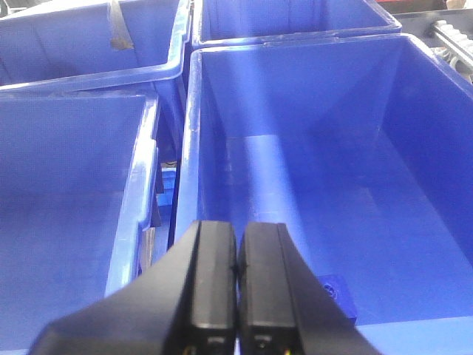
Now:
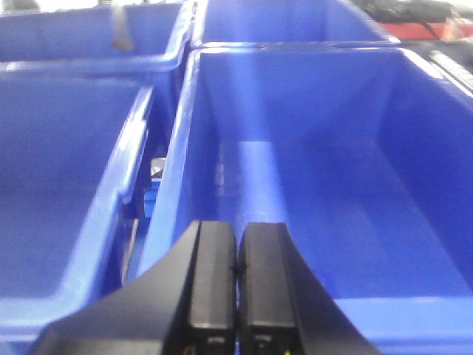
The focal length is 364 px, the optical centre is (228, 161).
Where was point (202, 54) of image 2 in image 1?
[203, 53]
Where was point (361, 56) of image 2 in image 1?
[364, 45]
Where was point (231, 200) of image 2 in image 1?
[242, 199]
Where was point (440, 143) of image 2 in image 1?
[447, 134]
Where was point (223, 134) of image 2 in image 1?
[229, 131]
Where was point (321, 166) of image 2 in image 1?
[328, 158]
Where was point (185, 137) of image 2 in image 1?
[196, 156]
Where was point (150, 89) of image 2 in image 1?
[156, 99]
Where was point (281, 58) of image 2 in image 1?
[283, 53]
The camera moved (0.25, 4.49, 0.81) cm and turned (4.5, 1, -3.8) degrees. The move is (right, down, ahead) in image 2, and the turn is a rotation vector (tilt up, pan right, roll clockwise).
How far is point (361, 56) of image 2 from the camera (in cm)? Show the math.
Match in image 1: (364, 45)
Lens distortion: small
With the camera's turn undone = (364, 45) rotated by (-4.5, -1, 3.8) degrees = (360, 85)
Shift in y = 85 − 56 = 29 px
Pixels from centre = 85 − 161 = -76 px
Depth = (focal length × move down − pixels from centre × move ahead) ÷ shift = (364 × 4.49 − (-76) × 0.81) ÷ 29 = (1634.36 − (-61.56)) ÷ 29 = 1695.92 ÷ 29 = 58.5 cm
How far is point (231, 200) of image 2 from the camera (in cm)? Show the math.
Match in image 1: (242, 199)
Lens distortion: small
With the camera's turn undone = (242, 199) rotated by (-4.5, -1, 3.8) degrees = (232, 229)
Shift in y = 229 − 200 = 29 px
Pixels from centre = 229 − 161 = 68 px
Depth = (focal length × move down − pixels from centre × move ahead) ÷ shift = (364 × 4.49 − 68 × 0.81) ÷ 29 = (1634.36 − 55.08) ÷ 29 = 1579.28 ÷ 29 = 54.5 cm
